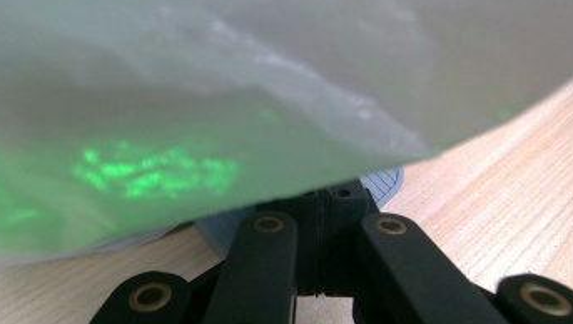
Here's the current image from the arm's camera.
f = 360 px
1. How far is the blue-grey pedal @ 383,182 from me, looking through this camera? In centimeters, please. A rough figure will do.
12 cm
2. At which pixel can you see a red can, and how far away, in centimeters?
There isn't a red can in this view.
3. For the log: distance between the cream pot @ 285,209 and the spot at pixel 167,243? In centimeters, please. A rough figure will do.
I'd need a view that shows the cream pot, and this one doesn't.
